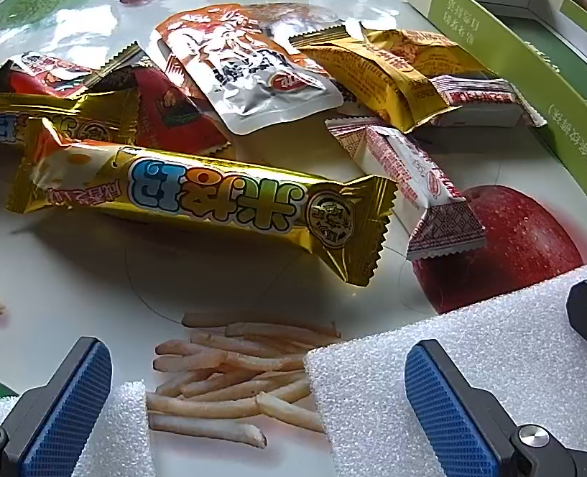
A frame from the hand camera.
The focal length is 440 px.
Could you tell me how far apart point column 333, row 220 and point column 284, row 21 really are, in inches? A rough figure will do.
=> About 7 in.
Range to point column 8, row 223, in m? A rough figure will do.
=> 0.14 m from the camera.
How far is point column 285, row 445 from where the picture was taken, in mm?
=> Depth: 111 mm.
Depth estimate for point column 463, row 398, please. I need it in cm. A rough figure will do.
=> I'd estimate 9 cm.
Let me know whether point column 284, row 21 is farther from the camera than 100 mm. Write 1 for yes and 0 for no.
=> 1
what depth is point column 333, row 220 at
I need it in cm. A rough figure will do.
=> 13 cm, roughly.
